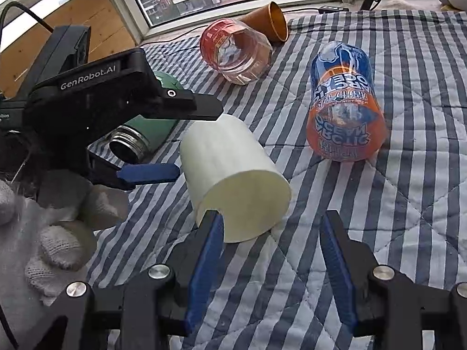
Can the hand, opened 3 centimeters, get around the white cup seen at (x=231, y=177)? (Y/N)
N.

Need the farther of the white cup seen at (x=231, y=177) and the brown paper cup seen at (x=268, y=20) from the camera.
The brown paper cup.

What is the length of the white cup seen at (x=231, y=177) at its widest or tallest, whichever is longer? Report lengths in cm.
About 11.0 centimeters.

